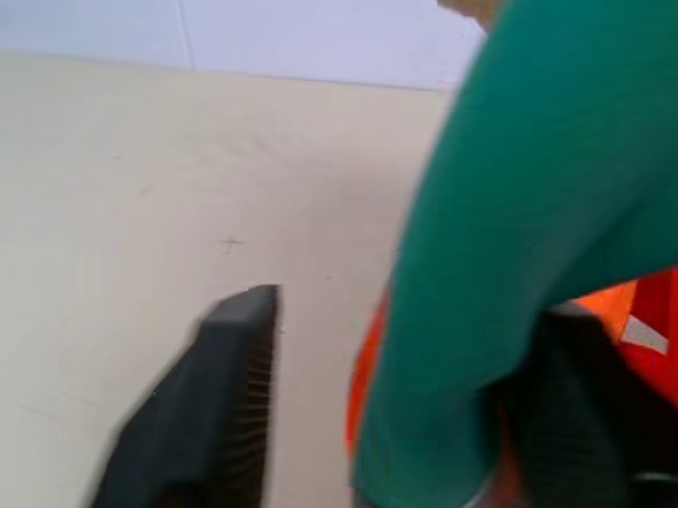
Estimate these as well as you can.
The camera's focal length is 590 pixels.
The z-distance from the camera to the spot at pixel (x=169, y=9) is 23 inches.
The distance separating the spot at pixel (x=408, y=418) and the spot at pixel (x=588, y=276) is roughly 1 inch.
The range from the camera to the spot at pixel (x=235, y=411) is 3 inches.
